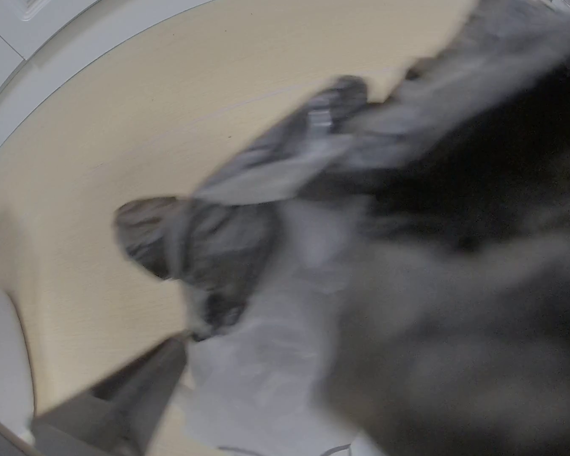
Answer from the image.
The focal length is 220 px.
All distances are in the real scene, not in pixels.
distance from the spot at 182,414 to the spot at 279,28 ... 13 in
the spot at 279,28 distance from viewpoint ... 7 in
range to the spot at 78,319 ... 5 in
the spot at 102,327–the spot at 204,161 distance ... 6 in
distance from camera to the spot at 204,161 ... 6 in
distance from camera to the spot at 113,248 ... 5 in
